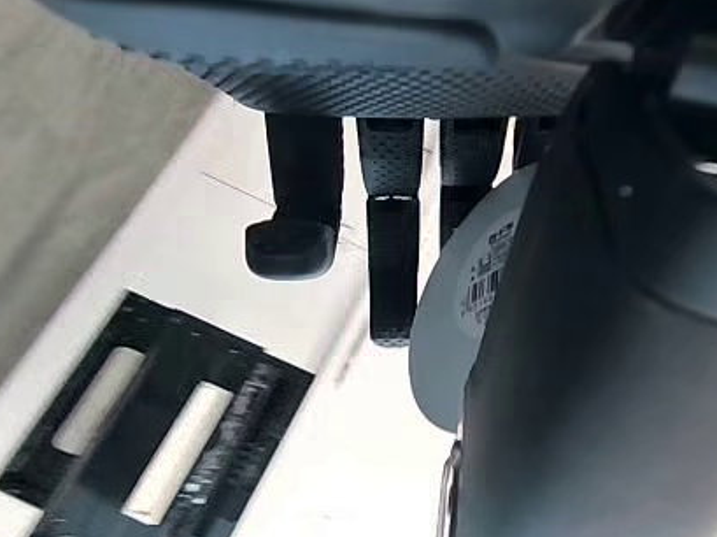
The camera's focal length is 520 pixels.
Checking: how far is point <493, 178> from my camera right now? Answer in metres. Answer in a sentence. Relative to the camera, point <493, 178> sits at a depth of 0.140m.
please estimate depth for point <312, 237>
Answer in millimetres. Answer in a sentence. The camera is separated from point <312, 237> by 144mm.
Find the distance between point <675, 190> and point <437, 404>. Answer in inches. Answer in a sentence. The estimated distance from point <437, 404> to point <675, 190> is 3.3in.
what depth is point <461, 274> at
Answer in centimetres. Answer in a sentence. Relative to the camera, point <461, 274> sits at a depth of 11.2cm.
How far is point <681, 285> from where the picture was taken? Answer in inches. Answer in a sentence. The depth of point <681, 285> is 1.6in.
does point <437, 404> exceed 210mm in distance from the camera No.
